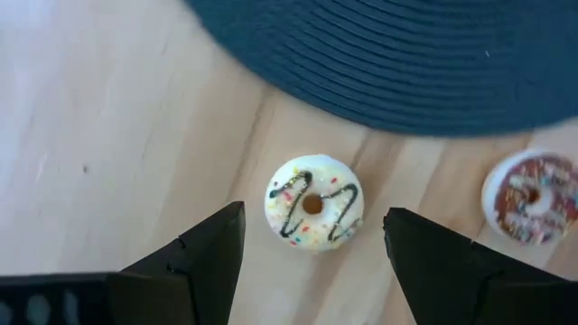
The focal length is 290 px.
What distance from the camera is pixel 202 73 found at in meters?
0.144

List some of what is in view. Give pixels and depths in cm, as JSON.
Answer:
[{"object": "tiny brown donut", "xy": [533, 196], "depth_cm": 14.9}]

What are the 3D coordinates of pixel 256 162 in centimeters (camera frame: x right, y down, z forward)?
(-1.8, -0.2, 15.3)

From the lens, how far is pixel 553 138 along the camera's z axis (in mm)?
155

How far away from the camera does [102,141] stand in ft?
0.483

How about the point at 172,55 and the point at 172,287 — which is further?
the point at 172,55

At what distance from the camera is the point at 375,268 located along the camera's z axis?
166 millimetres

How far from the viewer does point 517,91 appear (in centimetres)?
14.7

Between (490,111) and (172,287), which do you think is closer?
(172,287)

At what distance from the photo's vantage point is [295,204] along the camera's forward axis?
0.141 metres

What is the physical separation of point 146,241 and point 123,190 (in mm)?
30

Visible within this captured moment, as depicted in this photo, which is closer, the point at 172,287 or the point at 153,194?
the point at 172,287

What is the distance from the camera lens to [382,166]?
0.157 metres

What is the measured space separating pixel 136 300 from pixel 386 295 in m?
0.159

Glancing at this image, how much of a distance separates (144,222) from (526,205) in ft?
0.656

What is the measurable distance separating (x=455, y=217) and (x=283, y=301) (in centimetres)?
10.8

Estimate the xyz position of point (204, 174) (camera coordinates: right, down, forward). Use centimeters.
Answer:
(-4.5, 0.5, 15.2)

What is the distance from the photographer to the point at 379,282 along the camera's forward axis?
167mm
